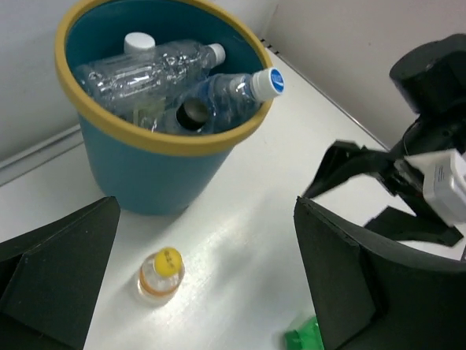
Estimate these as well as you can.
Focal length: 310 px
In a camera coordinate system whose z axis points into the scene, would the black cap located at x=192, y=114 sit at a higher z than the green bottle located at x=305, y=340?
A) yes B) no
B
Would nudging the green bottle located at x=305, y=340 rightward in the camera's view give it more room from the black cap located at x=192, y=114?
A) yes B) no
A
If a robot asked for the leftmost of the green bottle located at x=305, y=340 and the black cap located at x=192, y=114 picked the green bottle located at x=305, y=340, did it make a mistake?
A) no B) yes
B
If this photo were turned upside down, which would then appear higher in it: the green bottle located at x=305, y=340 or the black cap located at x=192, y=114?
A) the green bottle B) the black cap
A
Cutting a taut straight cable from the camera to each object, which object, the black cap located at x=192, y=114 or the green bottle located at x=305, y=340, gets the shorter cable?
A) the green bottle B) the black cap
B
